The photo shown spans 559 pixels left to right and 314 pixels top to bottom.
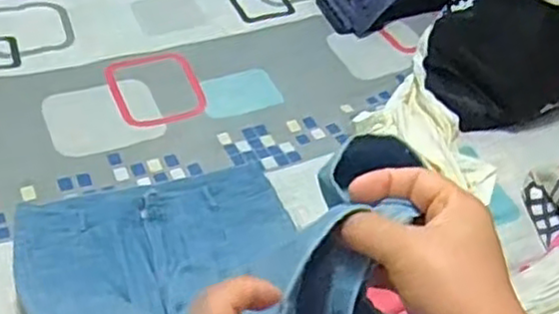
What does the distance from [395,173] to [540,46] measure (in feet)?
3.413

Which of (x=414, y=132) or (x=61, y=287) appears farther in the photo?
(x=414, y=132)

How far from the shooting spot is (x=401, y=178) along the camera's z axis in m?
0.391

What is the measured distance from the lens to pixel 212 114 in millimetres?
1436

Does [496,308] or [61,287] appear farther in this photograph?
[61,287]

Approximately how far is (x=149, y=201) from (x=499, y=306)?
3.186 ft

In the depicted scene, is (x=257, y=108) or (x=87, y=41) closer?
(x=257, y=108)

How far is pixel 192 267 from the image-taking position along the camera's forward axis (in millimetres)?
1083

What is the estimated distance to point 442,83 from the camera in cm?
141.9

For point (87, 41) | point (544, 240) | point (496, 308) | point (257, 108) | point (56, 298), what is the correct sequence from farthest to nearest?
point (87, 41)
point (257, 108)
point (544, 240)
point (56, 298)
point (496, 308)

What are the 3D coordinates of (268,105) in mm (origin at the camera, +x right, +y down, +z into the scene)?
(-23, -107, 1481)

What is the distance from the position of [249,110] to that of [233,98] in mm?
47

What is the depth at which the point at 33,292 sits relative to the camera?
106.0 centimetres

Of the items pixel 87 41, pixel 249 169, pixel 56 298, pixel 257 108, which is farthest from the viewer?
pixel 87 41

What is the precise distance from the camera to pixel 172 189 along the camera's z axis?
4.170 feet

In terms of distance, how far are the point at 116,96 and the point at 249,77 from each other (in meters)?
0.276

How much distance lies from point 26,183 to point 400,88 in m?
0.739

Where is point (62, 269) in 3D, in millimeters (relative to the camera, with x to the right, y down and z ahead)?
(-327, 172, 1106)

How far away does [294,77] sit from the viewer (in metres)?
1.556

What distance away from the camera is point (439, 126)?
131.3 cm

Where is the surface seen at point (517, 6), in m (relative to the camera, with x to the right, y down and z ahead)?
(0.435, -0.276, 1.276)

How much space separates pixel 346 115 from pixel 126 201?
473mm

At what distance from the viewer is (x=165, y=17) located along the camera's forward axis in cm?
169.1
